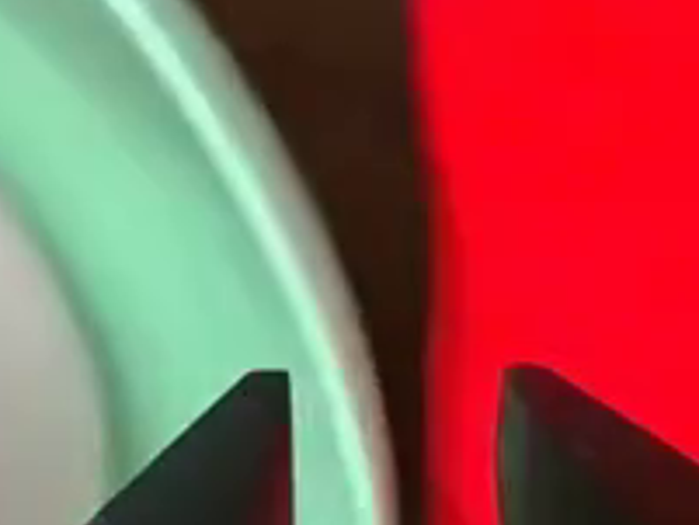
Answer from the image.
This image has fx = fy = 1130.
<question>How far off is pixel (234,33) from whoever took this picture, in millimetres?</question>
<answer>171 millimetres</answer>
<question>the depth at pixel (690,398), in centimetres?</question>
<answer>16.2 centimetres</answer>
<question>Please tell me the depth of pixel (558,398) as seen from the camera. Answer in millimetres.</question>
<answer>97 millimetres</answer>
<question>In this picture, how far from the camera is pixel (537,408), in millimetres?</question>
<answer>94 millimetres</answer>
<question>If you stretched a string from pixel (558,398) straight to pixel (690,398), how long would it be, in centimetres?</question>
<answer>7.2 centimetres</answer>
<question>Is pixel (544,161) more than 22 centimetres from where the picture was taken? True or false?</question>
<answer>False</answer>
